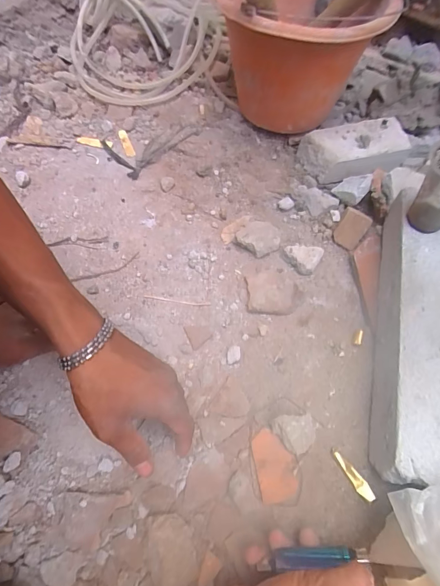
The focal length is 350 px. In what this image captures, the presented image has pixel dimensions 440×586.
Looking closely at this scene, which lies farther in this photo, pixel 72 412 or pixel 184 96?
pixel 184 96

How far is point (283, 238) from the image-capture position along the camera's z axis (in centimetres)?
50.2

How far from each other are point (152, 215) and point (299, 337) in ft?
0.917

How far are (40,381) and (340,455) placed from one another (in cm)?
36.0

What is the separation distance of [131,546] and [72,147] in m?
0.579

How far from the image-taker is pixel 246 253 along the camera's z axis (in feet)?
1.640

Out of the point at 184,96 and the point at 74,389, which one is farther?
the point at 184,96

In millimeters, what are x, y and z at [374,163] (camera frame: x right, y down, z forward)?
(237, -199, 540)

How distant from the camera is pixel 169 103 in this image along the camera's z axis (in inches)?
24.67

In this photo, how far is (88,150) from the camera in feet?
1.945

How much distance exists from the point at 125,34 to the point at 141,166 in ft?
1.038

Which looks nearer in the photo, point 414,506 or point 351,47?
point 414,506

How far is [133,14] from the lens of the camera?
2.165 ft

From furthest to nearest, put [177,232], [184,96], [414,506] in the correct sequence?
[184,96]
[177,232]
[414,506]

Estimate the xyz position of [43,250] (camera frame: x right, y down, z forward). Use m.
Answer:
(-0.141, -0.034, 0.280)

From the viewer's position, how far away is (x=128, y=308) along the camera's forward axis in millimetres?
464

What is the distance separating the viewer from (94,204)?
0.546m

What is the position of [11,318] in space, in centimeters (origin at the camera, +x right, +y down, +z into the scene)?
(-25.5, 3.2, 43.2)

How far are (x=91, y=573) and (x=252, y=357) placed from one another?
27.5 cm

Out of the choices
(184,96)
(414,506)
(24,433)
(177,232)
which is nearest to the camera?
(414,506)

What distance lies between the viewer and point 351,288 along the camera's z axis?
484 millimetres

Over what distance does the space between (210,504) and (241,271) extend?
28.2 centimetres

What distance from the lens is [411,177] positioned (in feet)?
1.707
